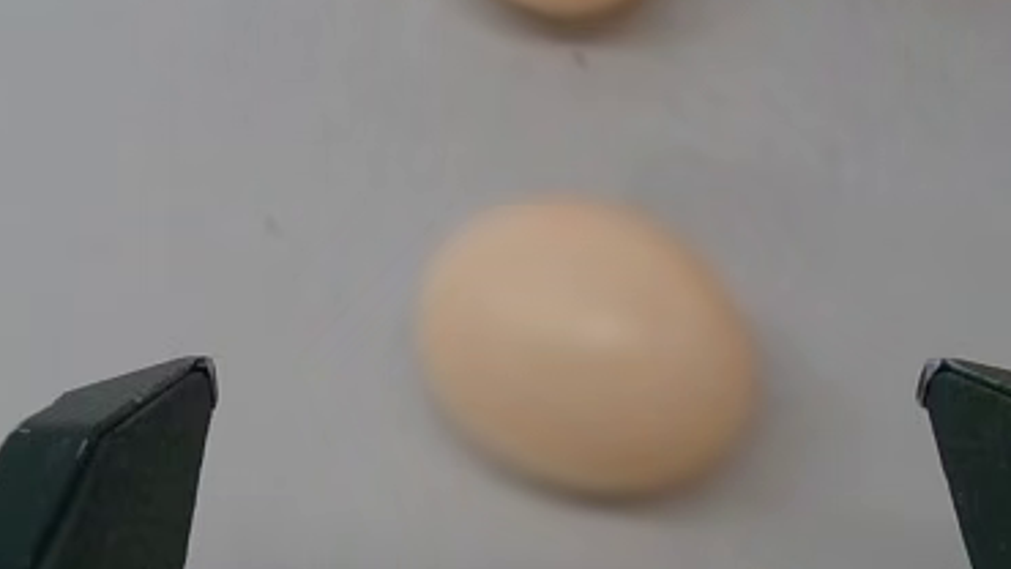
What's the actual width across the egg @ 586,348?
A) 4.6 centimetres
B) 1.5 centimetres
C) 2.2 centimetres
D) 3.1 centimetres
A
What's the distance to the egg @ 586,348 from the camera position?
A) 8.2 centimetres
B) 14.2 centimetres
B
